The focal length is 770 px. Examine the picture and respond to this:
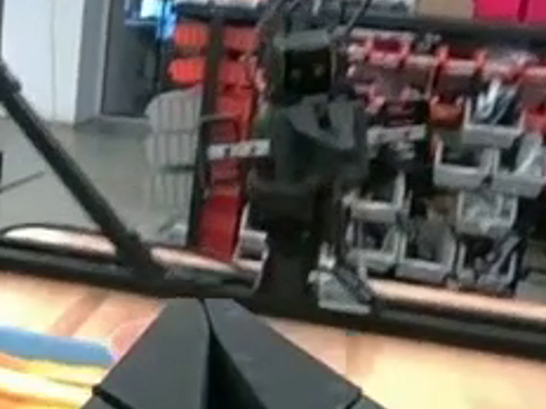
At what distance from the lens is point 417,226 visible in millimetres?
2564

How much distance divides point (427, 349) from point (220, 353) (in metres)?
0.710

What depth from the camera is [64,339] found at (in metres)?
0.592

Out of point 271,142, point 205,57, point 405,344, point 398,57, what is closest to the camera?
point 271,142

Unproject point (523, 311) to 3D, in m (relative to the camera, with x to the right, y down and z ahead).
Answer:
(0.265, 0.117, 0.898)

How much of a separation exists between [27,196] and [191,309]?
13.698 ft

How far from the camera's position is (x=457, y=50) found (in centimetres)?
237.8

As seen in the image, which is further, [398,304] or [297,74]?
[398,304]

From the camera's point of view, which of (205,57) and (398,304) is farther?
(205,57)

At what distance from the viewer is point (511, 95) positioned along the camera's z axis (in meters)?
2.351

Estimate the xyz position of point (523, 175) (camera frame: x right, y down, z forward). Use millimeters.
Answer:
(688, -83, 2334)

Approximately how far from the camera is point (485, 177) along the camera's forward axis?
2326mm

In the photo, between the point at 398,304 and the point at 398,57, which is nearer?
the point at 398,304

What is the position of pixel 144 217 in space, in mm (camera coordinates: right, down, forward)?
(-548, 56, 3205)

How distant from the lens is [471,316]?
84.3cm

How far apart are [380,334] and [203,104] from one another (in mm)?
2106

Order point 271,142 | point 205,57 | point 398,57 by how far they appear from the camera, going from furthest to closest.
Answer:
point 205,57
point 398,57
point 271,142

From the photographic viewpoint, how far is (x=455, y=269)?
7.979ft

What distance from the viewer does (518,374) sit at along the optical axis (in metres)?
0.738

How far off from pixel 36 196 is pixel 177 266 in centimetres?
345.1

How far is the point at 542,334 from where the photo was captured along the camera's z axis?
81.2 cm

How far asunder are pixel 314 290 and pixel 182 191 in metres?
2.247
